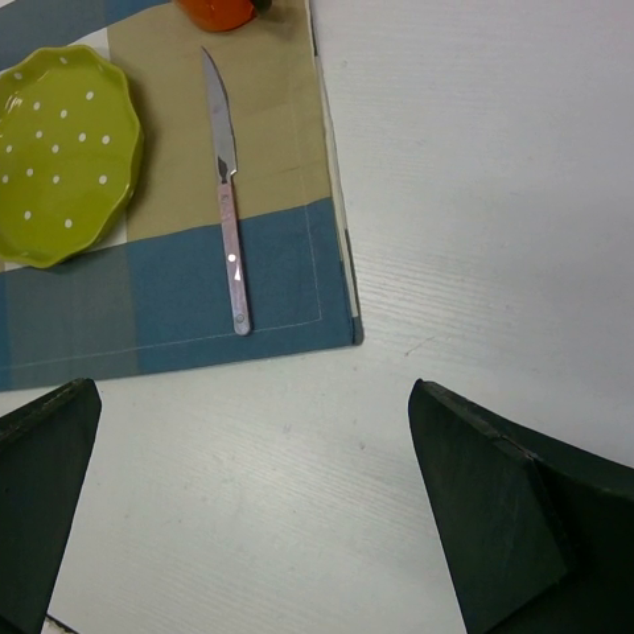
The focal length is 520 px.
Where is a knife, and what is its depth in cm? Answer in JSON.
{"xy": [218, 99], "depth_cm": 40.5}
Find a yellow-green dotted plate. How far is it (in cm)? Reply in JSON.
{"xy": [57, 138], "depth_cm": 45.7}
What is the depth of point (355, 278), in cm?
35.5
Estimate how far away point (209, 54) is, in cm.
41.1
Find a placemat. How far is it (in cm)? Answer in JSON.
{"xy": [132, 307], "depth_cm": 42.1}
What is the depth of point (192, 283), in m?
0.402
